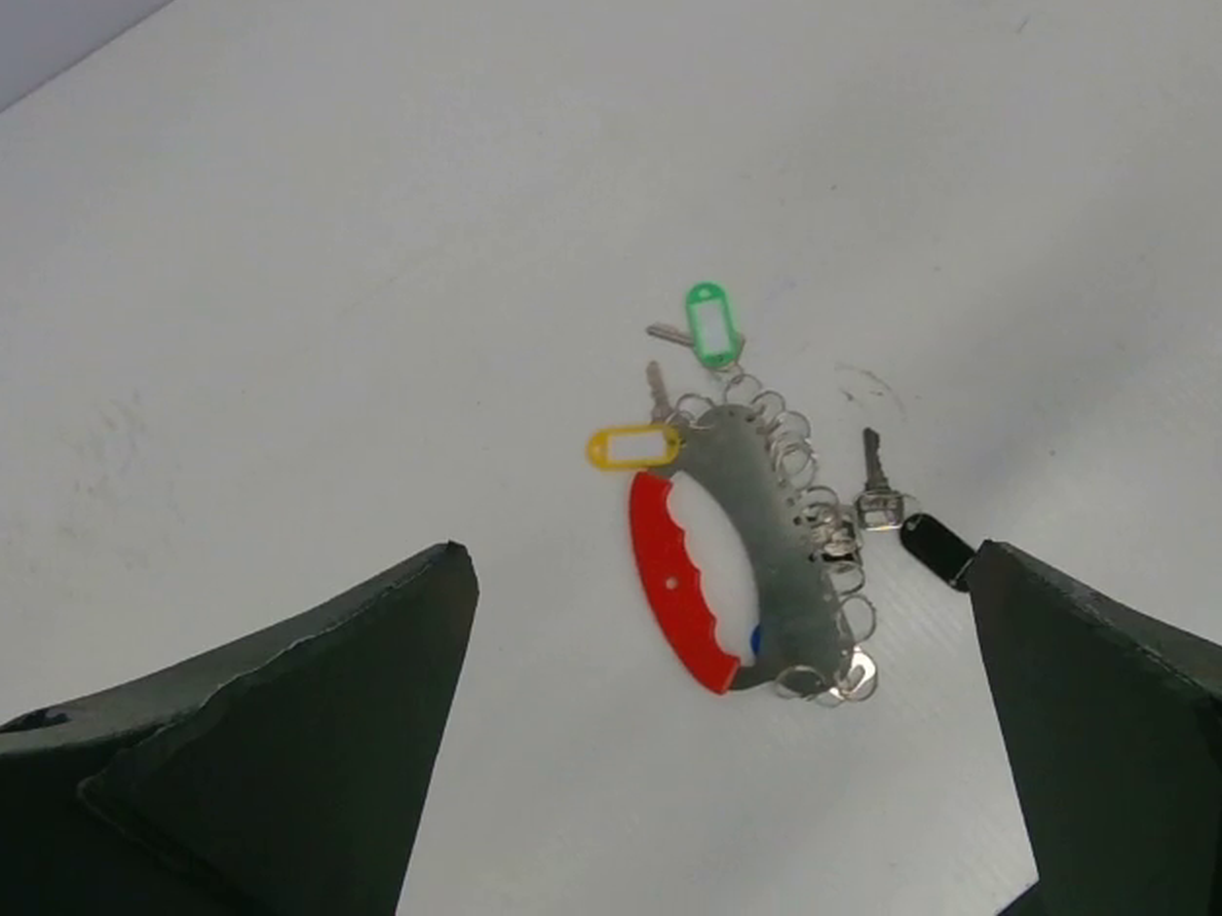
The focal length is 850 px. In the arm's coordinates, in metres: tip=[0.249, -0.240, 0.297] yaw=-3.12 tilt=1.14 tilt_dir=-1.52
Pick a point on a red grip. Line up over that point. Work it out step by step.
Red grip: pixel (671, 575)
Going straight down, the gripper lands at: (775, 637)
Gap right in the picture ≈ -0.051 m
Gap up in the picture ≈ 0.030 m
Picture right, in the arm's axes = (cos(yaw), sin(yaw)) = (cos(-3.12), sin(-3.12)) = (-1.000, -0.022)
Picture up, in the arm's axes = (-sin(yaw), cos(yaw)) = (0.022, -1.000)
Move = gap right × picture right + gap up × picture up = -0.051 × (-1.000, -0.022) + 0.030 × (0.022, -1.000) = (0.052, -0.029) m
Goal = tip + move = (0.249, -0.240) + (0.052, -0.029) = (0.301, -0.269) m
Distance to move = √(0.052² + (-0.029)²) = 0.060 m
Lined up before moving (within 0.02 m)? 0.060 ≥ 0.02, so no
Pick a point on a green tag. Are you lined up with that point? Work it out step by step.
Green tag: pixel (716, 342)
Going straight down, the gripper lands at: (775, 637)
Gap right in the picture ≈ -0.030 m
Gap up in the picture ≈ 0.154 m
Picture right, in the arm's axes = (cos(yaw), sin(yaw)) = (cos(-3.12), sin(-3.12)) = (-1.000, -0.022)
Picture up, in the arm's axes = (-sin(yaw), cos(yaw)) = (0.022, -1.000)
Move = gap right × picture right + gap up × picture up = -0.030 × (-1.000, -0.022) + 0.154 × (0.022, -1.000) = (0.033, -0.153) m
Goal = tip + move = (0.249, -0.240) + (0.033, -0.153) = (0.282, -0.393) m
Distance to move = √(0.033² + (-0.153)²) = 0.157 m
Lined up (within 0.02 m)? 0.157 ≥ 0.02, so no
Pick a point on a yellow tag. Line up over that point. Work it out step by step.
Yellow tag: pixel (624, 447)
Going straight down, the gripper lands at: (775, 637)
Gap right in the picture ≈ -0.077 m
Gap up in the picture ≈ 0.097 m
Picture right, in the arm's axes = (cos(yaw), sin(yaw)) = (cos(-3.12), sin(-3.12)) = (-1.000, -0.022)
Picture up, in the arm's axes = (-sin(yaw), cos(yaw)) = (0.022, -1.000)
Move = gap right × picture right + gap up × picture up = -0.077 × (-1.000, -0.022) + 0.097 × (0.022, -1.000) = (0.079, -0.095) m
Goal = tip + move = (0.249, -0.240) + (0.079, -0.095) = (0.328, -0.335) m
Distance to move = √(0.079² + (-0.095)²) = 0.124 m
Lined up before moving (within 0.02 m)? 0.124 ≥ 0.02, so no
